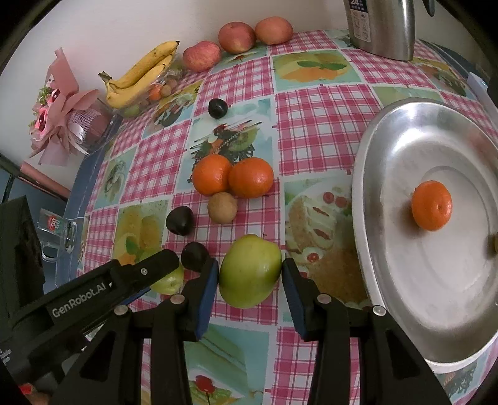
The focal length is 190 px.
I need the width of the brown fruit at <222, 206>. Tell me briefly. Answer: Best guess: 0.025 meters.
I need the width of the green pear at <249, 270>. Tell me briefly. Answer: Best guess: 0.035 meters.
